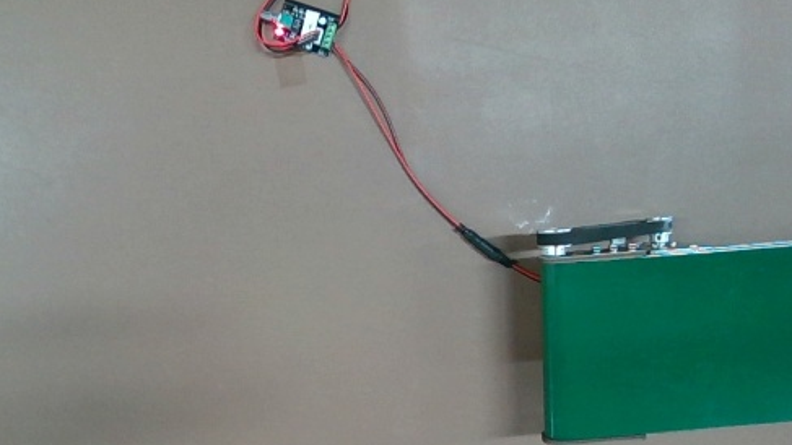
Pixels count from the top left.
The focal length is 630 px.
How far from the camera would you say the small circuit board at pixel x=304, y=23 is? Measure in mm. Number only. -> 526
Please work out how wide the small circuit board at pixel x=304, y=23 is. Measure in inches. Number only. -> 1.2
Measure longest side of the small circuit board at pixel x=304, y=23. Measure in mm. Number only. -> 50
